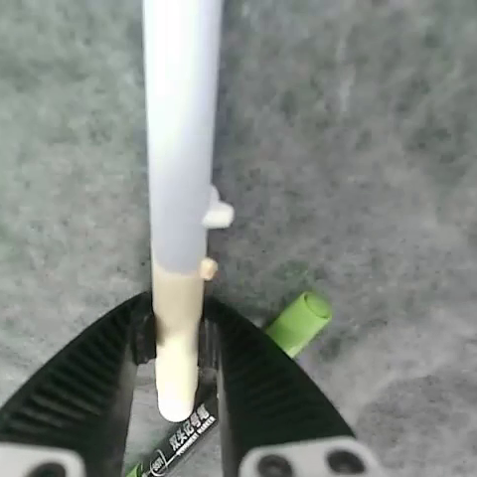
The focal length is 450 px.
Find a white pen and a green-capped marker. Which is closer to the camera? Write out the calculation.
White pen: at (179, 149), depth ~ 7.7 cm
Green-capped marker: at (296, 322), depth ~ 10.8 cm
Comparison: 7.7 < 10.8
Closer: white pen
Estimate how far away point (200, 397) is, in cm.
13.7
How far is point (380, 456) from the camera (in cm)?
15.1
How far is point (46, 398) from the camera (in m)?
0.087
